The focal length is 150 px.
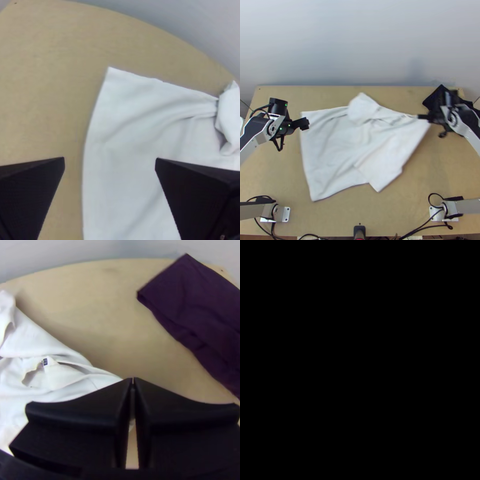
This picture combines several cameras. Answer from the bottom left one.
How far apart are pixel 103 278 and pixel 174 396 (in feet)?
0.98

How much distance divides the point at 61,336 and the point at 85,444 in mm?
251

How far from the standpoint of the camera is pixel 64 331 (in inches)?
10.32

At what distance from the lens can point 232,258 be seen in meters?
0.32

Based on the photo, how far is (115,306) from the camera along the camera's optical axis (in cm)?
26.8

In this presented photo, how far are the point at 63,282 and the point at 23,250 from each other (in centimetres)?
19.1

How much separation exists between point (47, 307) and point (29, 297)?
0.07m

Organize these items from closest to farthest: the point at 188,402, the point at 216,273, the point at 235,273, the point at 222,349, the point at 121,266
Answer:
the point at 188,402 < the point at 222,349 < the point at 216,273 < the point at 121,266 < the point at 235,273

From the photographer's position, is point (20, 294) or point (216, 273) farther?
point (20, 294)

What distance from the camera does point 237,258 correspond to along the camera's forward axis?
1.023ft

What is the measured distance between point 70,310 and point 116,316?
0.09 meters

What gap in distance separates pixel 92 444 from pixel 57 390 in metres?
0.15

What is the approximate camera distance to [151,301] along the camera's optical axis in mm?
240

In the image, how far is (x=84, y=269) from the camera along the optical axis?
0.30 meters

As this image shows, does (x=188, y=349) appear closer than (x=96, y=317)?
Yes

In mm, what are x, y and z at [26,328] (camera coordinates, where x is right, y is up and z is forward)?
(-149, 45, 206)

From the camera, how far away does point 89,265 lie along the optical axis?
30.3 cm

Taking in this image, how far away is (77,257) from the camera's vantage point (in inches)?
13.36

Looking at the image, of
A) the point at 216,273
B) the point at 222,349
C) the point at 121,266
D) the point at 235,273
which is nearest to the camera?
the point at 222,349

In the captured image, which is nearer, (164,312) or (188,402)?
(188,402)

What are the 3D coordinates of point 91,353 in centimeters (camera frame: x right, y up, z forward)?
(-4.7, 0.9, 24.8)

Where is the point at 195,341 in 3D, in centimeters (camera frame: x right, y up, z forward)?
(11.6, 2.6, 21.2)

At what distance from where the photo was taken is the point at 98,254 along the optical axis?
34.0 centimetres
